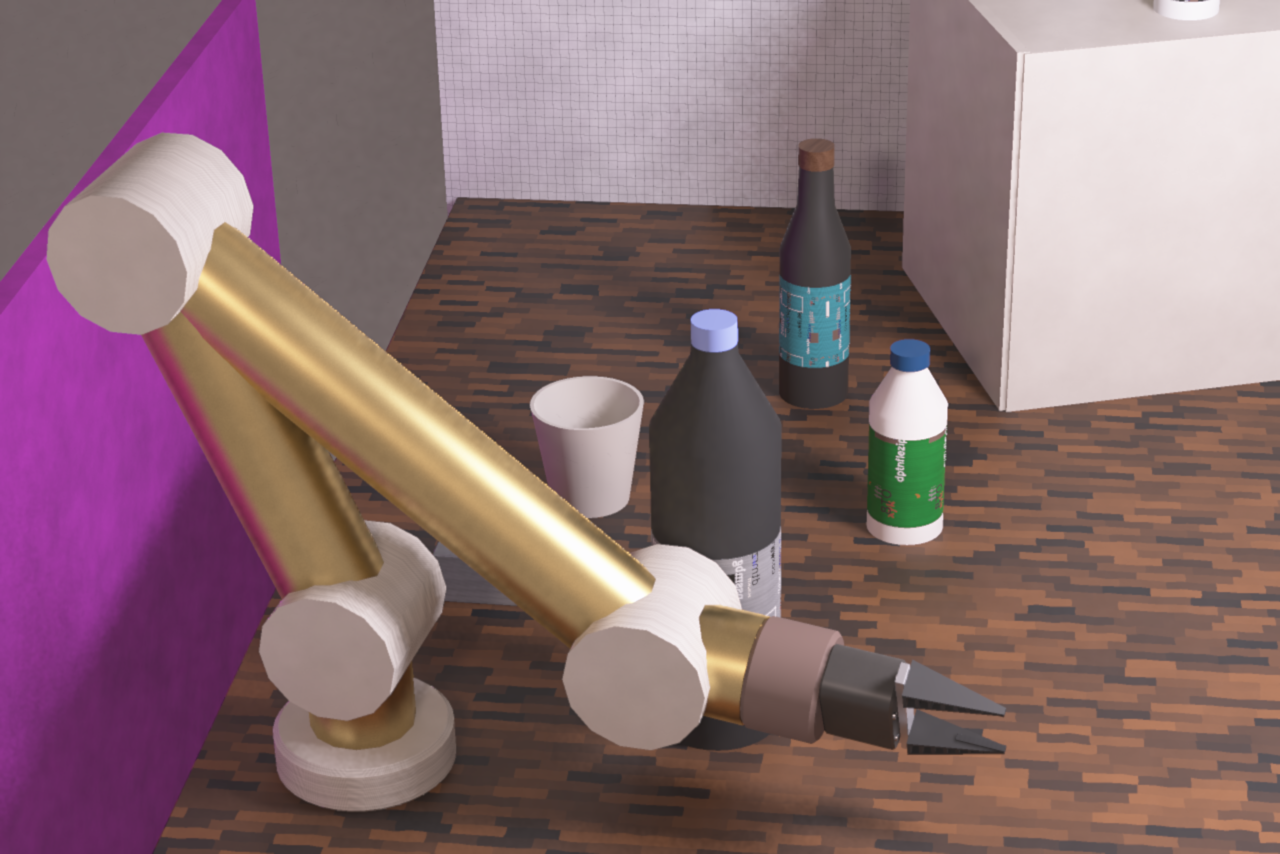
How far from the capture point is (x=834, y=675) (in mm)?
1638

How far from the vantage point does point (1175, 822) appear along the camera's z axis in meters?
1.720

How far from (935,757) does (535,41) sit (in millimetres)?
1022

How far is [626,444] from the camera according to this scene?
2.054 m

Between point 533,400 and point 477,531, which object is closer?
point 477,531

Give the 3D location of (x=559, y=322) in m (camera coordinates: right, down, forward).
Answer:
(-0.074, -0.096, 2.390)

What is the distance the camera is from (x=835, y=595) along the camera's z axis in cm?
197.3

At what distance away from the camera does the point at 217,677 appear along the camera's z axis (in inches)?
100.72

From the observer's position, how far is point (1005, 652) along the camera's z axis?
1.900m

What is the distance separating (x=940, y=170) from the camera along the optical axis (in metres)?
2.315

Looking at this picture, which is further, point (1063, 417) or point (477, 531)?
point (1063, 417)

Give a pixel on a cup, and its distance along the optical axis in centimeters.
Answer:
(589, 440), 203.4 centimeters

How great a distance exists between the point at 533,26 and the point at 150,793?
2.693 feet

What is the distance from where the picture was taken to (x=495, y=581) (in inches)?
65.90

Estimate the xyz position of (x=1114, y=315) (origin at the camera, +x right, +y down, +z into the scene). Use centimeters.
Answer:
(40.0, -9.4, 219.7)

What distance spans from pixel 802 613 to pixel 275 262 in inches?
20.69

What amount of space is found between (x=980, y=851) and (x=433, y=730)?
376 millimetres

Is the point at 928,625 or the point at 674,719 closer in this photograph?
the point at 674,719
